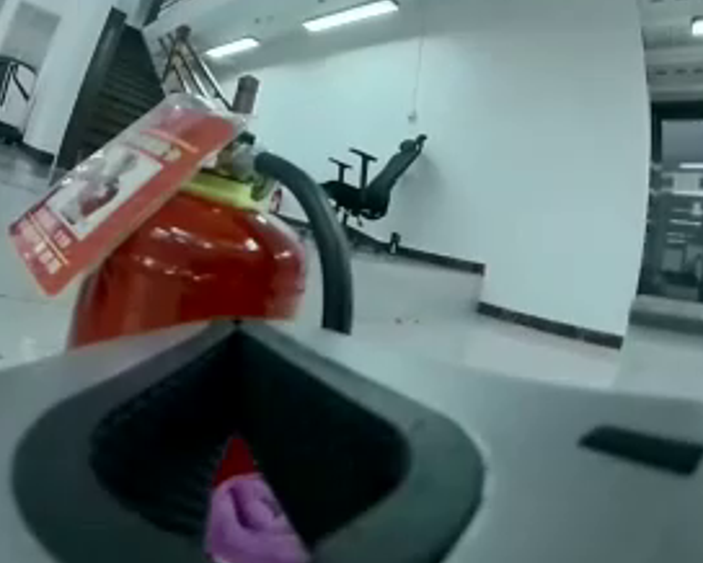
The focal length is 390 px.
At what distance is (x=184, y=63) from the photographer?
3.916 m

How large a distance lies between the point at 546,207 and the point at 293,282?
123.54 inches

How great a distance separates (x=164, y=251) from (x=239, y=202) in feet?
0.195

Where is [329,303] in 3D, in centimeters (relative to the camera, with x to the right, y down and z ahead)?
(-1.0, 1.0, 19.2)

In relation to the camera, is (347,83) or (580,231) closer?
(580,231)

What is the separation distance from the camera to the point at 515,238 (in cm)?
306.2

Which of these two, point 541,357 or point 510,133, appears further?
point 510,133

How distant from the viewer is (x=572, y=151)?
2.797 metres

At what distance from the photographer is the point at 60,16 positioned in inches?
151.32

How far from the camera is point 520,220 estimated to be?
3040mm

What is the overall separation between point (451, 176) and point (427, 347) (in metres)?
1.952

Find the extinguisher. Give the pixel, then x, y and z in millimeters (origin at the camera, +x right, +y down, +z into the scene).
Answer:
(187, 269), at (-73, -2, 170)

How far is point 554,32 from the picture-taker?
273.8 centimetres

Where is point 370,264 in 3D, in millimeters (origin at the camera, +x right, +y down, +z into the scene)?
(89, -74, 1872)

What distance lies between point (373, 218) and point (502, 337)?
1.333 meters

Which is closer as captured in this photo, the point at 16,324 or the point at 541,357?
the point at 16,324

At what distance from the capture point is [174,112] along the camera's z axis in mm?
203

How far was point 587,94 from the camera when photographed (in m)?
2.685
